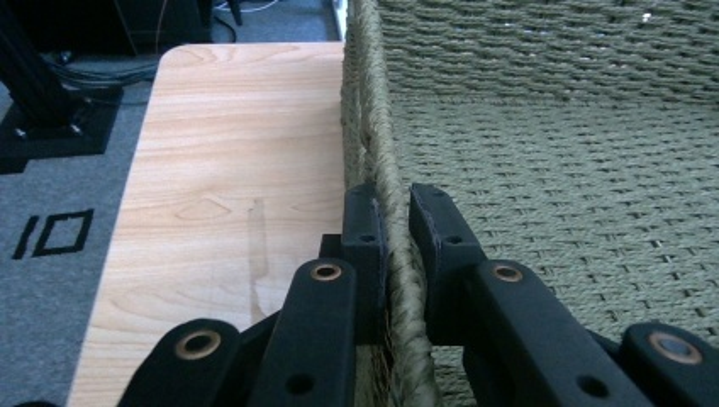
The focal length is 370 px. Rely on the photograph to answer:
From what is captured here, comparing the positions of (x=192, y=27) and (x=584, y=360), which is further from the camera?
(x=192, y=27)

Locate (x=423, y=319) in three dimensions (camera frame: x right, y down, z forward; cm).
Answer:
(1.4, 2.5, 7.9)

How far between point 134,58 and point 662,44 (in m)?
1.500

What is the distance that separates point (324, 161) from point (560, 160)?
0.554 ft

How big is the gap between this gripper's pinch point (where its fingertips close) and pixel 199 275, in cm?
13.0

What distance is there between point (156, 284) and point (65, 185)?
1.053 metres

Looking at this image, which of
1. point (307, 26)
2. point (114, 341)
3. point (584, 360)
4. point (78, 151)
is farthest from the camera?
point (307, 26)

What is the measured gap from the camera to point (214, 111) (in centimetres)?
28.1

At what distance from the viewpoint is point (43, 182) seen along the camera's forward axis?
38.81 inches

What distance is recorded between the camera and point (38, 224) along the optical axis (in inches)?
35.75

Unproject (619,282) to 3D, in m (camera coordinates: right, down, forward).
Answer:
(0.144, 0.044, 0.203)

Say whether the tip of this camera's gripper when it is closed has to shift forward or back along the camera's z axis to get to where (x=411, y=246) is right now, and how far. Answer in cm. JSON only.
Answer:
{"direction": "back", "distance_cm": 2.2}

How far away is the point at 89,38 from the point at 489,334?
163.6 centimetres

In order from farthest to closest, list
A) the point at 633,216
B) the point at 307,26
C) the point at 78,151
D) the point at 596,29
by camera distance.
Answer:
the point at 307,26 > the point at 78,151 > the point at 596,29 > the point at 633,216

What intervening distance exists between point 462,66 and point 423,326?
0.255 metres

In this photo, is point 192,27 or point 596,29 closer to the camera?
point 596,29

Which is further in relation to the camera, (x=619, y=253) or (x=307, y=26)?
(x=307, y=26)

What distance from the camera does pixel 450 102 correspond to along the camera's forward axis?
0.295m

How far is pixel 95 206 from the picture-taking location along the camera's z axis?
950mm

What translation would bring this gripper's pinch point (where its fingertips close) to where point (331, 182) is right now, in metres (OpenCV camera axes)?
(-0.028, -0.022, 0.130)

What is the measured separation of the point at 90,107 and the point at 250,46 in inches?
42.67

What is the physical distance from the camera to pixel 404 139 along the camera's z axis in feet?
0.860

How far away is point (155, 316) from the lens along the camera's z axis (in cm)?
18.1

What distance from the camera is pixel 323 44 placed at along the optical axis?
0.351 meters

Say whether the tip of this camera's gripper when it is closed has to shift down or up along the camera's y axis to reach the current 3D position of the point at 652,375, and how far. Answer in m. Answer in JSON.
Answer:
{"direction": "down", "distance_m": 0.018}

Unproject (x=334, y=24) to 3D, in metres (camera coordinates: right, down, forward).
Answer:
(-0.109, -0.788, 1.611)

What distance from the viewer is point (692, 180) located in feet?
0.863
